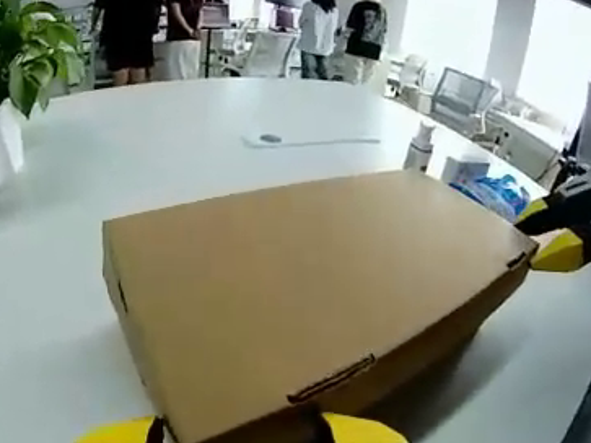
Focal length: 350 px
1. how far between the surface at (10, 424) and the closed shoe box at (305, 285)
roughly 8.5 inches
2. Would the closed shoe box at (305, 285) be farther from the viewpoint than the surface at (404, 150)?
no
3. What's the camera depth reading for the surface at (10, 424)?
Estimated at 5.4 inches.
